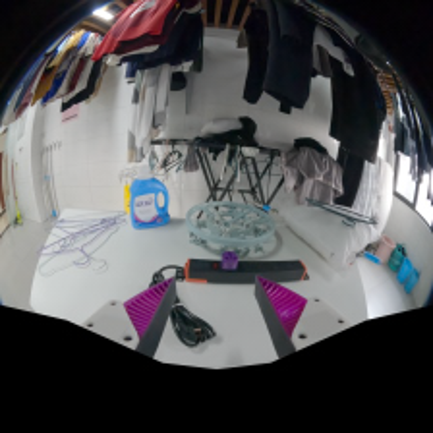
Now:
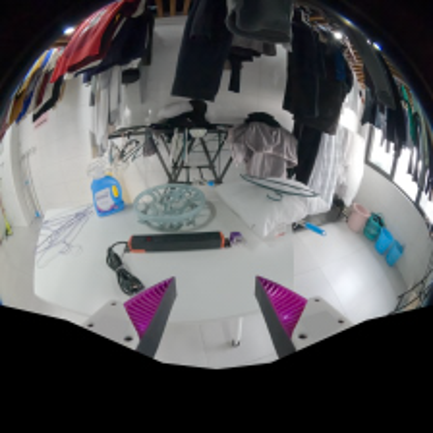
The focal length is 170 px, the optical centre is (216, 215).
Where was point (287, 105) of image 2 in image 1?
[333, 132]
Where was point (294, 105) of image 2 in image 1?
[340, 132]
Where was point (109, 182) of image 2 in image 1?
[155, 186]
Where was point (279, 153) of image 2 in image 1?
[328, 181]
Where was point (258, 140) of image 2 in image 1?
[309, 165]
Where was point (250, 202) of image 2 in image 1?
[326, 227]
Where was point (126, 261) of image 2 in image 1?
[180, 293]
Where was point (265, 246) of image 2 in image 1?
[340, 277]
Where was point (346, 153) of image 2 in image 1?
[380, 183]
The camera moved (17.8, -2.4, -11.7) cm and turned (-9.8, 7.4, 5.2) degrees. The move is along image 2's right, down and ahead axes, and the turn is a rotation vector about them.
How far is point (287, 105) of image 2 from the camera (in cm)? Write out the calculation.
In image 1: (333, 132)
Lens distortion: too large to triangulate
Depth ≈ 110.2 cm
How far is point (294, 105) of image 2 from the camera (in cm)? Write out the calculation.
In image 1: (340, 132)
Lens distortion: too large to triangulate
Depth ≈ 103.5 cm
